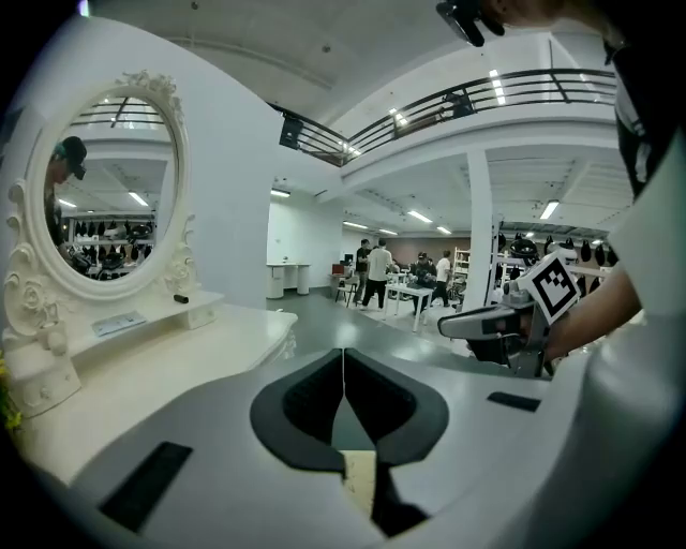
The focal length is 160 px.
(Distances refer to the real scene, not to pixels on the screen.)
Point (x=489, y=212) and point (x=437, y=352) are 5.5 feet apart.
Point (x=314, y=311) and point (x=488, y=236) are 9.2 feet apart.
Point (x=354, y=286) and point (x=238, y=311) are 12.6 feet apart.
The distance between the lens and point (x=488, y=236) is 4.4 feet.
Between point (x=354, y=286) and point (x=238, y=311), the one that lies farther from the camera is point (x=354, y=286).
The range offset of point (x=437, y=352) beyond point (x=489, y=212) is 1.2 feet.
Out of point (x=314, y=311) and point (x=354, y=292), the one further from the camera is point (x=354, y=292).
